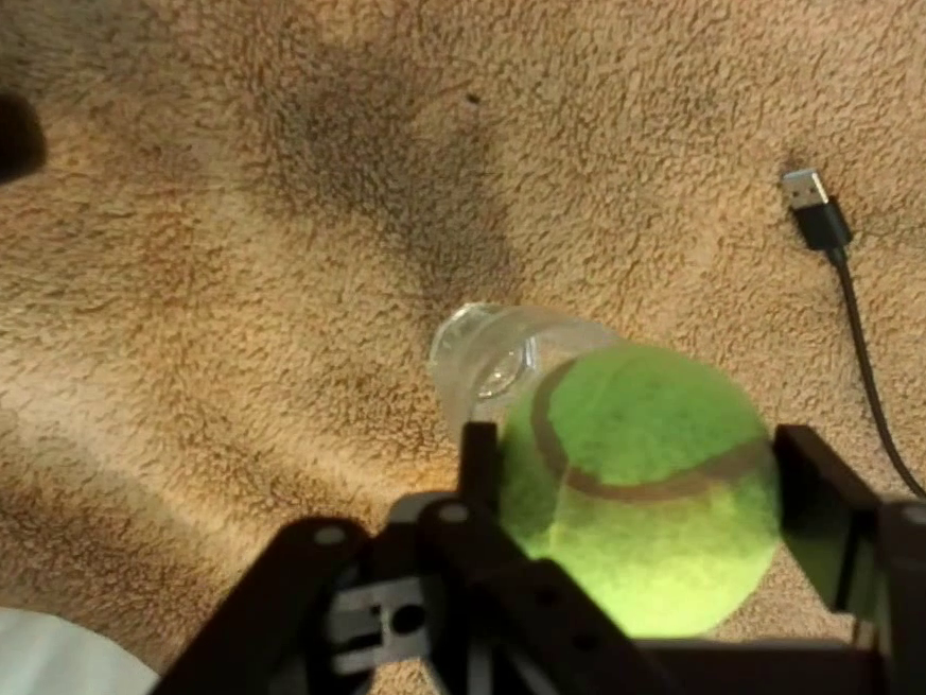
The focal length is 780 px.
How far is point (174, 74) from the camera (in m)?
0.19
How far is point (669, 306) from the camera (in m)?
0.26
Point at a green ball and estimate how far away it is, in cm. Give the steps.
Position in the image: (641, 481)
Edges: (534, 388), (762, 575)
Apparent size = sqrt((762 - 534)^2 + (575 - 388)^2) = 295 px
Physical size ≈ 5.6 cm
Depth = focal length * physical size / apparent size = 780 * 5.6 / 295 = 14.8 cm
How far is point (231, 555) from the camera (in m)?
0.23
